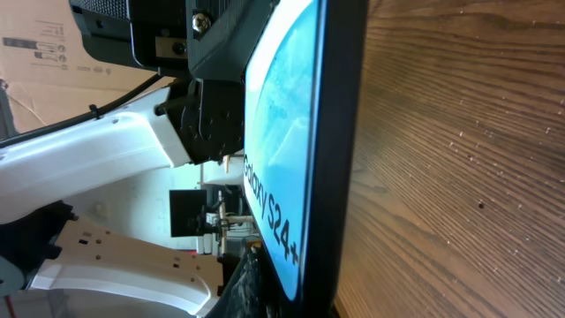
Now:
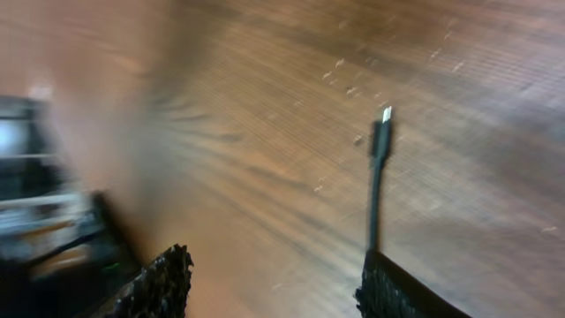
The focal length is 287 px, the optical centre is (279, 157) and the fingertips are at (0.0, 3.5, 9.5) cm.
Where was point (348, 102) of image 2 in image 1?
[471, 167]
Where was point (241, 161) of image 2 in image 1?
[388, 209]
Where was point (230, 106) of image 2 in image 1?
[380, 164]
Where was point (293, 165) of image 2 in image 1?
[428, 218]
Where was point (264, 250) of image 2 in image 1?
[408, 288]
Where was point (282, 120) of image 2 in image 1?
[418, 179]
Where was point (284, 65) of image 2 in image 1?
[418, 134]
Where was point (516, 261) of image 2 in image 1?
out of view
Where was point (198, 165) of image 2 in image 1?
[359, 208]
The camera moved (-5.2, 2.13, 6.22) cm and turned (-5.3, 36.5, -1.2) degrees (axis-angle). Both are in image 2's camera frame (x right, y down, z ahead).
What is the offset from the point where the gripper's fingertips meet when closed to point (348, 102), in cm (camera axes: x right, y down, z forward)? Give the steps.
Same point in image 1: (471, 167)
Lens distortion: small
With the camera's turn undone = (471, 167) rotated by (5.3, -36.5, 1.2) degrees = (265, 142)
Disparity in x = 265 − 348 = -83 px
Pixels from centre = 265 − 279 = -14 px
Depth = (focal length × move right − pixels from centre × move ahead) ÷ disparity = (287 × (-5.2) − (-14) × 6.22) ÷ (-83) = (-1492.4 − (-87.08)) ÷ (-83) = -1405.32 ÷ (-83) = 16.9 cm
Right of the camera = (x − centre x) × depth ÷ focal length = (348 − 279) × 16.9 ÷ 287 = 4.1 cm
Down from the camera = (y − centre y) × depth ÷ focal length = (102 − 157) × 16.9 ÷ 287 = -3.2 cm
Offset = (right, down, depth) − fingertips = (4.1, -3.2, 16.9) − (0.0, 3.5, 9.5) = (4.1, -6.7, 7.4) cm
Between the fingers? no
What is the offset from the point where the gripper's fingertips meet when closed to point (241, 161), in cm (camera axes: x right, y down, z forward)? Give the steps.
Same point in image 1: (388, 209)
Lens distortion: small
With the camera's turn undone = (388, 209) rotated by (5.3, -36.5, 1.2) degrees = (197, 180)
Disparity in x = 197 − 241 = -44 px
Pixels from centre = 197 − 279 = -82 px
Depth = (focal length × move right − pixels from centre × move ahead) ÷ disparity = (287 × (-5.2) − (-82) × 6.22) ÷ (-44) = (-1492.4 − (-510.04)) ÷ (-44) = -982.36 ÷ (-44) = 22.3 cm
Right of the camera = (x − centre x) × depth ÷ focal length = (241 − 279) × 22.3 ÷ 287 = -3.0 cm
Down from the camera = (y − centre y) × depth ÷ focal length = (161 − 157) × 22.3 ÷ 287 = 0.3 cm
Offset = (right, down, depth) − fingertips = (-3.0, 0.3, 22.3) − (0.0, 3.5, 9.5) = (-3.0, -3.2, 12.8) cm
Between the fingers? no
